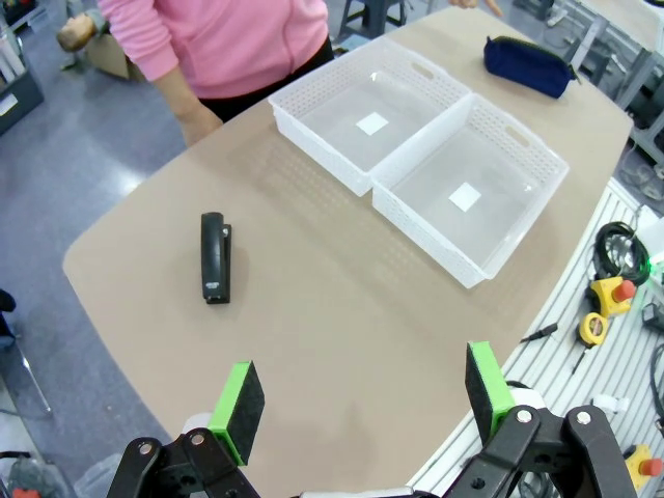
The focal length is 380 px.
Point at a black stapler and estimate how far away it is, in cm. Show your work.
Pixel: (215, 233)
Opposite edges: (216, 213), (216, 303)
Span in pixels = 303 - 213 = 90 px
True span: about 11.9 cm
Distance = focal length * true span / span in pixels = 380 * 11.9 / 90 = 50.2 cm
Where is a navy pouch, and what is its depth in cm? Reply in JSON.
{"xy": [520, 61], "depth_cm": 69.4}
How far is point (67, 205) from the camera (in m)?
1.572
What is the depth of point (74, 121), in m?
1.817
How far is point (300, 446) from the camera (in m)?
0.425
